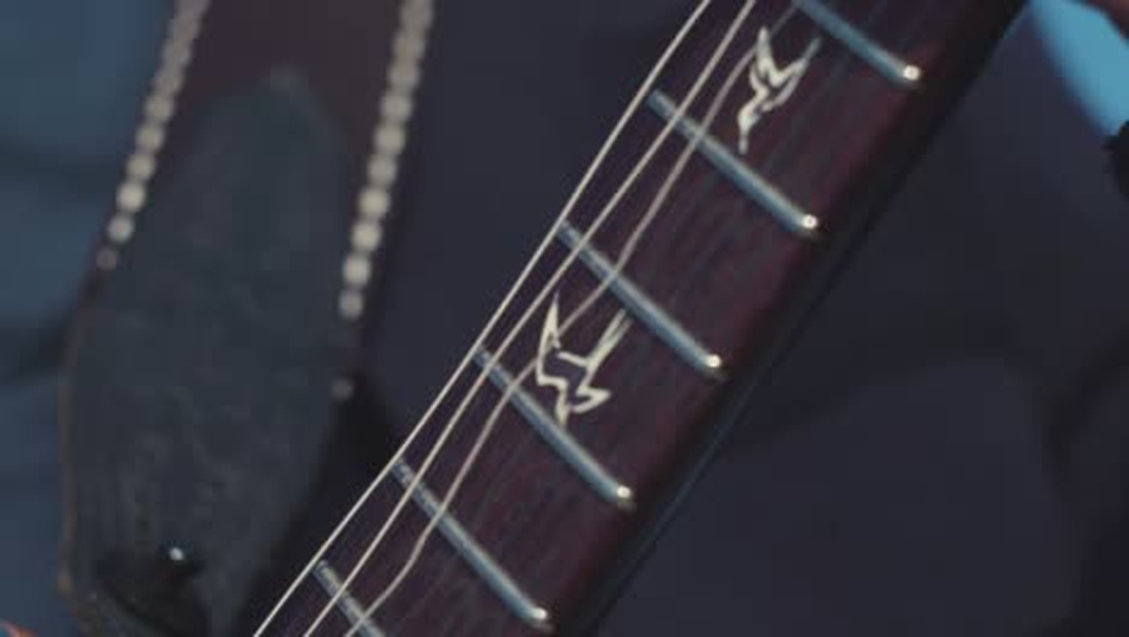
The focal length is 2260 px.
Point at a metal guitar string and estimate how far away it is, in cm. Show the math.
Pixel: (577, 310)
Endpoints: (351, 633), (790, 10)
Apparent size = √((790 - 351)² + (633 - 10)²) = 762 px
Real size ≈ 11.0 cm
Distance from the camera = focal length · real size / apparent size = 2260 · 11.0 / 762 = 32.6 cm
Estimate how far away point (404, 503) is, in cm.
35.4
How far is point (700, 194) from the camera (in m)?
0.321
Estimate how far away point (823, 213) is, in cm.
30.7
